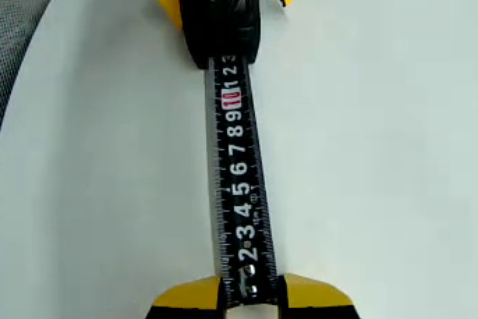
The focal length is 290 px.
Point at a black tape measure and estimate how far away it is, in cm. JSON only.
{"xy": [247, 268], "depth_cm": 11.5}
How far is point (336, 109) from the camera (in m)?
0.165
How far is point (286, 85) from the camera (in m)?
0.173
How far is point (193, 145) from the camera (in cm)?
15.7
